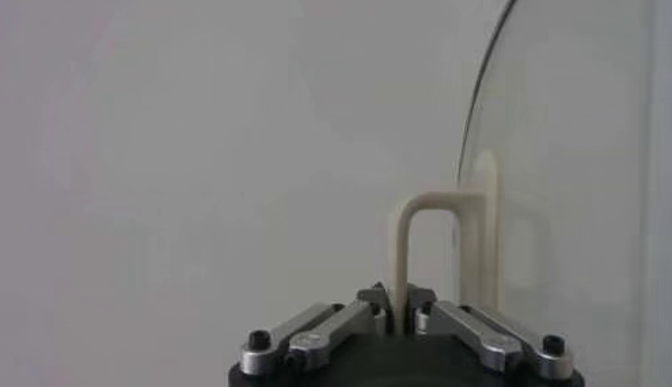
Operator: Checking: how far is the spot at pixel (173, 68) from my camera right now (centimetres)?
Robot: Roughly 56.9cm.
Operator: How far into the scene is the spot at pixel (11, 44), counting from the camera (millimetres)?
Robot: Roughly 593mm.
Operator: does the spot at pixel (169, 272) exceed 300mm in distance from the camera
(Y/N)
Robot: Y
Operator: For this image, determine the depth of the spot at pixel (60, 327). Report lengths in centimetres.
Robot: That's 62.5cm.
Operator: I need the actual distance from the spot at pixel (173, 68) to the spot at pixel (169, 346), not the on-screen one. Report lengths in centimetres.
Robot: Approximately 35.9cm.
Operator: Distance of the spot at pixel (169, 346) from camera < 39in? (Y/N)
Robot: Y
